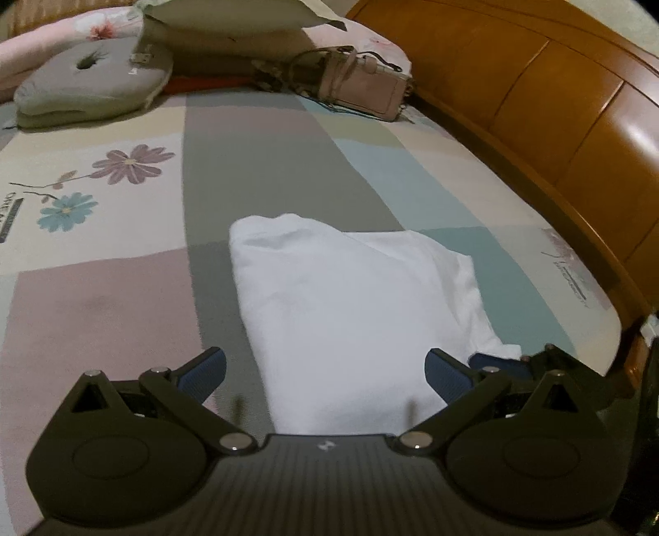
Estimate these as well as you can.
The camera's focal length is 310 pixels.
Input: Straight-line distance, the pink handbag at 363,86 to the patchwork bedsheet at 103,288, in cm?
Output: 66.3
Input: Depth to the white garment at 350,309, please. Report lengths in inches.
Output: 8.6
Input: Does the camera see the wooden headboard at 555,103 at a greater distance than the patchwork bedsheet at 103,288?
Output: yes
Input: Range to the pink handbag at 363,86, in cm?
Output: 60.6
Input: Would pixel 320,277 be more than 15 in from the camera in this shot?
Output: no
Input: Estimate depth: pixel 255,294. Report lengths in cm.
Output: 20.5
